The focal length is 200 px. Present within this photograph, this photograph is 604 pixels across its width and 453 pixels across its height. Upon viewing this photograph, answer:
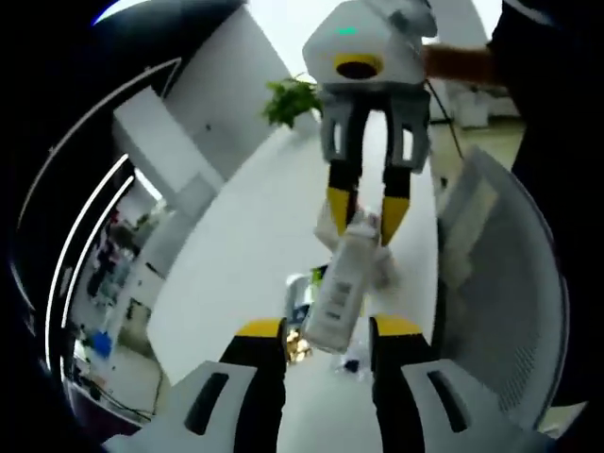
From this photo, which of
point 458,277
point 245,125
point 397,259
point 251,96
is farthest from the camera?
point 245,125

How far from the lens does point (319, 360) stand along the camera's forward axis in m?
0.28

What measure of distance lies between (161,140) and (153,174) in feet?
1.48

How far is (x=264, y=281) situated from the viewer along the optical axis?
45.6 cm

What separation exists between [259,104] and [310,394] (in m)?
2.86

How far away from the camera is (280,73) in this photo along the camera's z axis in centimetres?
182.3

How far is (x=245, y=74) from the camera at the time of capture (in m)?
1.82

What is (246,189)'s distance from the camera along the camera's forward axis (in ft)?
2.98

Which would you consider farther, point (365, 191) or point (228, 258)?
point (228, 258)

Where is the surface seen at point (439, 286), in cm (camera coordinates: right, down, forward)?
(19.0, 8.7, 27.4)

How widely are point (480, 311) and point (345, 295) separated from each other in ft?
0.81

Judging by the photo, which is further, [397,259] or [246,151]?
[246,151]

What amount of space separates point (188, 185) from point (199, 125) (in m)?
1.55

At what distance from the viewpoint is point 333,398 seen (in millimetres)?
228

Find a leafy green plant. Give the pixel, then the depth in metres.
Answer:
(291, 98), 0.863 metres

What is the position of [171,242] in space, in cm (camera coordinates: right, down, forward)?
(-100.4, 6.5, 107.1)

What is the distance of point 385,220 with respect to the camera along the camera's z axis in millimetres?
151

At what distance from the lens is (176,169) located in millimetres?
2034
